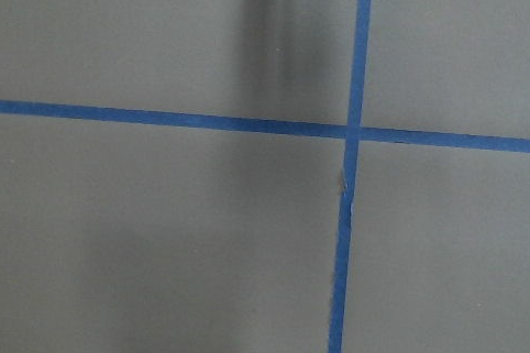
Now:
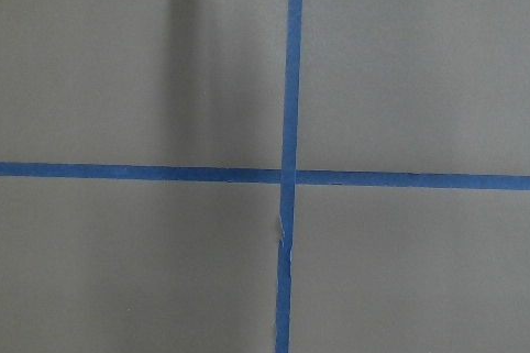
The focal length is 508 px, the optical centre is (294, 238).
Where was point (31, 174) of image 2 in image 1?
[107, 118]
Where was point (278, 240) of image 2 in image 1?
[341, 192]
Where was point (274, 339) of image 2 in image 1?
[332, 285]
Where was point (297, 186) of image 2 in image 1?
[361, 142]
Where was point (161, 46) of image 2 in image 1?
[237, 3]
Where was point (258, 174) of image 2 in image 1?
[325, 129]
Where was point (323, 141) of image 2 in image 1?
[388, 101]
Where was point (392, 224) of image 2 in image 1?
[448, 183]
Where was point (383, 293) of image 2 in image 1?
[436, 246]
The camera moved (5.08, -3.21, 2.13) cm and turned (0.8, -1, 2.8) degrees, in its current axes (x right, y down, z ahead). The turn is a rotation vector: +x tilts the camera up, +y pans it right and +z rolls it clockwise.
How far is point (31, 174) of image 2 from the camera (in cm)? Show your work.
Same point in image 1: (107, 118)
Lens distortion: small
Corrected for the turn = (107, 118) rotated by (-0.8, 1, -2.8) degrees = (112, 135)
Parallax in x = 112 − 31 = 81 px
Pixels from centre = 112 − 294 = -182 px
Depth = (focal length × move right − pixels from centre × move ahead) / parallax = (508 × 5.08 − (-182) × 2.13) / 81 = (2580.64 − (-387.66)) / 81 = 2968.3 / 81 = 36.6 cm
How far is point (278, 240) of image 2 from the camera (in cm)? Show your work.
Same point in image 1: (341, 192)
Lens distortion: small
Corrected for the turn = (341, 192) rotated by (-0.8, 1, -2.8) degrees = (348, 197)
Parallax in x = 348 − 278 = 70 px
Pixels from centre = 348 − 294 = 54 px
Depth = (focal length × move right − pixels from centre × move ahead) / parallax = (508 × 5.08 − 54 × 2.13) / 70 = (2580.64 − 115.02) / 70 = 2465.62 / 70 = 35.2 cm
